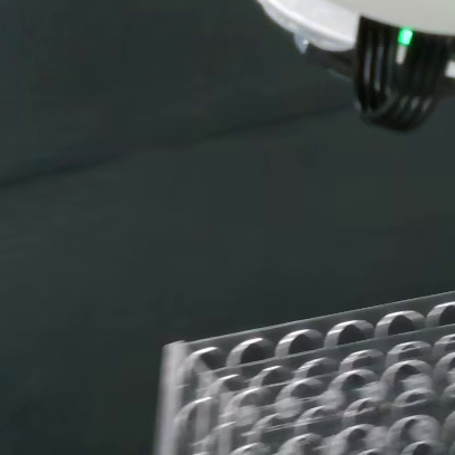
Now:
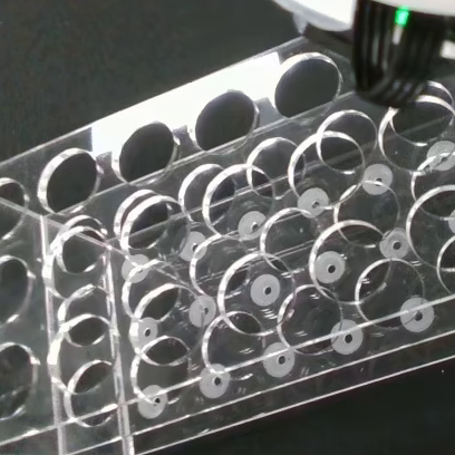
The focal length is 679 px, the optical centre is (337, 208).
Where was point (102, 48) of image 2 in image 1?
[240, 255]
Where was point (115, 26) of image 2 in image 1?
[251, 242]
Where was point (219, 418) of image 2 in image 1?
out of view
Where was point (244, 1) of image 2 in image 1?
[343, 245]
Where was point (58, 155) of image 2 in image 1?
[247, 340]
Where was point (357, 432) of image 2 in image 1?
out of view
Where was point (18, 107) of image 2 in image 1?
[173, 284]
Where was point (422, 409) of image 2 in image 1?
out of view
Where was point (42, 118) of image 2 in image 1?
[190, 295]
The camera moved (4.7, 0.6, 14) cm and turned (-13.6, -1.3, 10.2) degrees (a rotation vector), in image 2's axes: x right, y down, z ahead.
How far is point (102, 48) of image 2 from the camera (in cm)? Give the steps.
Match in image 1: (240, 255)
Lens distortion: small
Without the rotation = (240, 255) rotated by (13.6, 1.3, -10.2) degrees = (250, 109)
Shift in x = 250 - 102 = 148 px
Pixels from centre = 250 - 337 = -87 px
Depth = (focal length * move right - pixels from centre * move ahead) / shift = (679 * 4.7 - (-87) * 14) / 148 = (3191.3 - (-1218)) / 148 = 4409.3 / 148 = 29.8 cm
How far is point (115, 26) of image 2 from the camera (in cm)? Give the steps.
Match in image 1: (251, 242)
Lens distortion: small
Without the rotation = (251, 242) rotated by (13.6, 1.3, -10.2) degrees = (258, 94)
Shift in x = 258 - 115 = 143 px
Pixels from centre = 258 - 337 = -79 px
Depth = (focal length * move right - pixels from centre * move ahead) / shift = (679 * 4.7 - (-79) * 14) / 143 = (3191.3 - (-1106)) / 143 = 4297.3 / 143 = 30.1 cm
